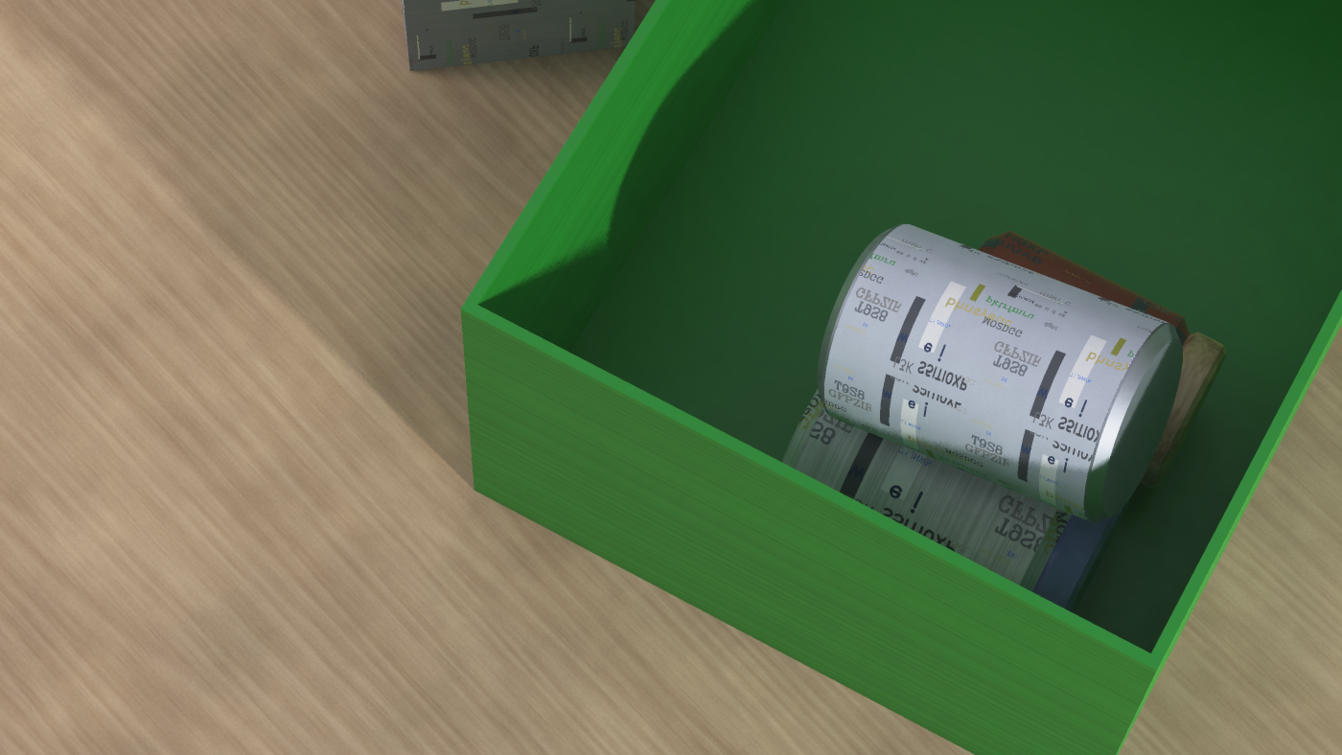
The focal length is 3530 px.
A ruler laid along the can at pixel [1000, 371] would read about 0.13 metres.
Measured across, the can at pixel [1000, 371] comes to 0.07 metres.
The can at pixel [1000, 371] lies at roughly 1.20 metres from the camera.
